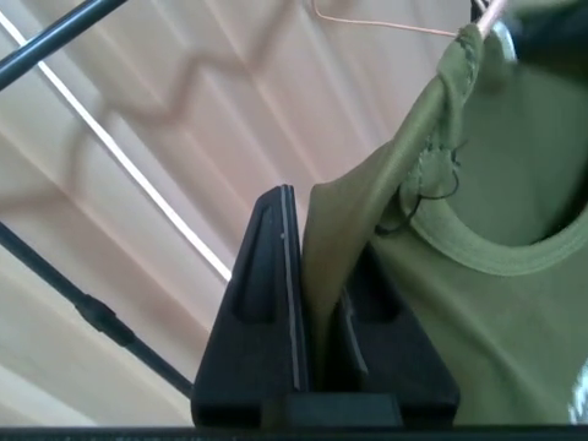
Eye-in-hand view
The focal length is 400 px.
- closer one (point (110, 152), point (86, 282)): Point (110, 152).
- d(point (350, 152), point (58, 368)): 0.692m.
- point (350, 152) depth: 0.819m.
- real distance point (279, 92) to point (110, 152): 0.298m.
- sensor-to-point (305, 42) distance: 0.670m.
